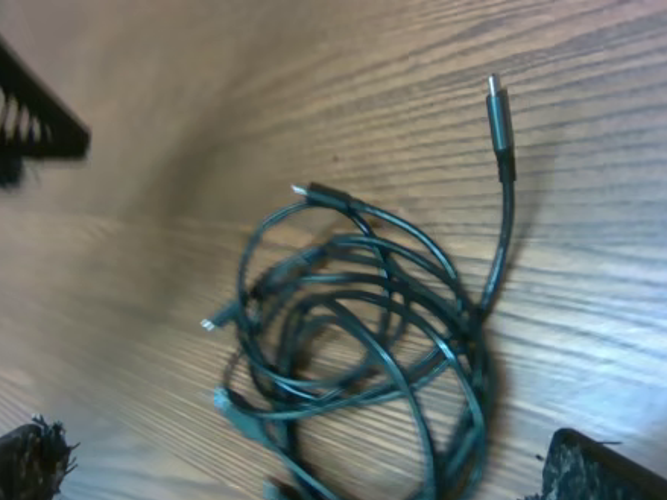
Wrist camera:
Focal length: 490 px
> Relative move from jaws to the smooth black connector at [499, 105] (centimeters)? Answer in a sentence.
The smooth black connector at [499, 105] is 7.7 centimeters right, 4.9 centimeters up and 13.9 centimeters forward.
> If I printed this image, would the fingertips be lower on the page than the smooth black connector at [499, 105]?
Yes.
